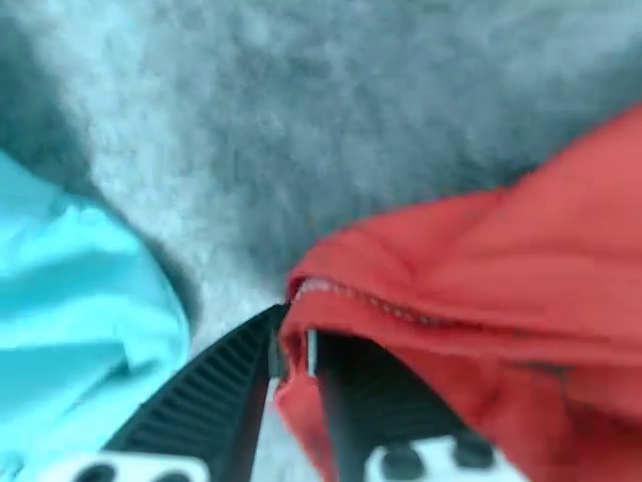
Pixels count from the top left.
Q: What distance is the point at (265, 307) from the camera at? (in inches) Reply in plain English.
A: From the viewpoint of this photo, the point at (265, 307) is 5.2 inches away.
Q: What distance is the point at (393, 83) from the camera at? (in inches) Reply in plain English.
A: From the viewpoint of this photo, the point at (393, 83) is 4.3 inches away.
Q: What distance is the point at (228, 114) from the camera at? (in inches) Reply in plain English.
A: From the viewpoint of this photo, the point at (228, 114) is 4.4 inches away.
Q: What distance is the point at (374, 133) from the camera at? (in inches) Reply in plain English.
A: From the viewpoint of this photo, the point at (374, 133) is 4.5 inches away.
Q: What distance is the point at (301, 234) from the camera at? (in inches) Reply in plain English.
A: From the viewpoint of this photo, the point at (301, 234) is 4.9 inches away.
